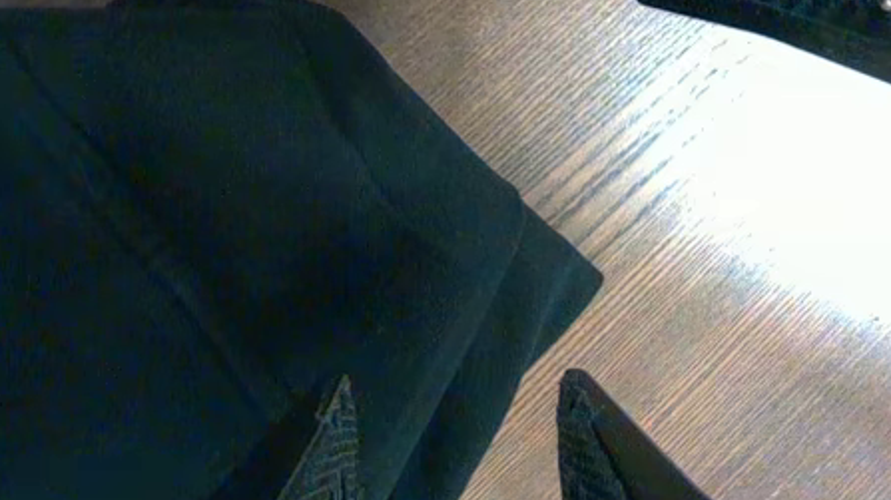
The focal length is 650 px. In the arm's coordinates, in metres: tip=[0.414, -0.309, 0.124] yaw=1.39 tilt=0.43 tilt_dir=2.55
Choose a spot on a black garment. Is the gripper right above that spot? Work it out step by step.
Black garment: pixel (170, 226)
Going straight down, the gripper lands at: (402, 266)
Error right in the image ≈ -0.067 m
Error up in the image ≈ 0.012 m
Image right, in the arm's axes = (cos(yaw), sin(yaw)) = (cos(1.39), sin(1.39)) = (0.180, 0.984)
Image up, in the arm's axes = (-sin(yaw), cos(yaw)) = (-0.984, 0.180)
Move = error right · image right + error up · image up = -0.067 · (0.180, 0.984) + 0.012 · (-0.984, 0.180) = (-0.024, -0.064) m
Target = tip + move = (0.414, -0.309) + (-0.024, -0.064) = (0.390, -0.373) m
Distance to move = √((-0.024)² + (-0.064)²) = 0.068 m
Lined up (within 0.02 m)? 0.068 ≥ 0.02, so no
